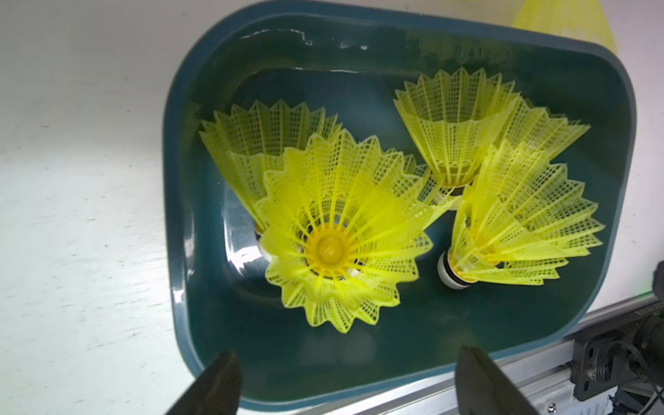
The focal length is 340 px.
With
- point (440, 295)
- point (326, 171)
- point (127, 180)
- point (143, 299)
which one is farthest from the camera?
point (440, 295)

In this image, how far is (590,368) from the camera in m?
0.319

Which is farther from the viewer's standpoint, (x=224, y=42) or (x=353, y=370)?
(x=353, y=370)

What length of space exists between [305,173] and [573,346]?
0.331 meters

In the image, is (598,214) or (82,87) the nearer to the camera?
(82,87)

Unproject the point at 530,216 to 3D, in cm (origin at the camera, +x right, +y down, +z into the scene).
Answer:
(11.0, 0.4, 18.2)

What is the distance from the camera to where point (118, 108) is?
167 millimetres

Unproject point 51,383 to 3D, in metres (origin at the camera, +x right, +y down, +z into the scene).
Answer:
(-0.147, 0.086, 0.198)

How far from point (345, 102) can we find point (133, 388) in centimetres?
19.6

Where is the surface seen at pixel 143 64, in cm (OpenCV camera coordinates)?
(-9.0, -6.5, 16.4)

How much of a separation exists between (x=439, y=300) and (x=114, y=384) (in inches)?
7.83

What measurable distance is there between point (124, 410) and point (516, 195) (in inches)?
9.92

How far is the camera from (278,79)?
0.179 meters

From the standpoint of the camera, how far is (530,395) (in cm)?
32.0

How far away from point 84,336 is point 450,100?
23.3 centimetres

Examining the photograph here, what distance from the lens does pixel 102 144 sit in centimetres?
17.0

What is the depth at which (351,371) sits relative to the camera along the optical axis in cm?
17.9

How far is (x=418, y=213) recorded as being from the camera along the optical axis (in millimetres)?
147

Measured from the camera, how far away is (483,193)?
183mm

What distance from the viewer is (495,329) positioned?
0.209m

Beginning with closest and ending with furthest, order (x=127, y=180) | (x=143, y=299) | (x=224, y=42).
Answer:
1. (x=224, y=42)
2. (x=127, y=180)
3. (x=143, y=299)

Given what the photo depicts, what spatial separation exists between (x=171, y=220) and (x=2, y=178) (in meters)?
0.101

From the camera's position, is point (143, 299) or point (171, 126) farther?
point (143, 299)
